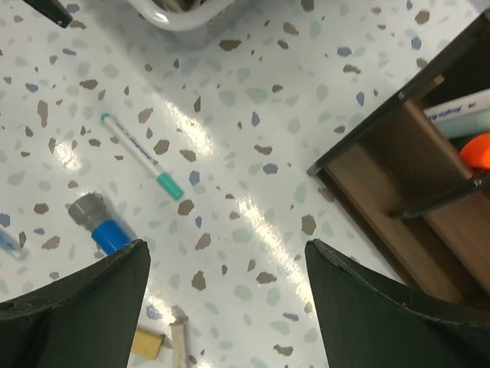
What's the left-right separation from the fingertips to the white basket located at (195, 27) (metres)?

0.026m left to line up with the white basket located at (195, 27).

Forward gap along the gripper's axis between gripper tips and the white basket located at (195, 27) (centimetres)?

It's 19.6cm.

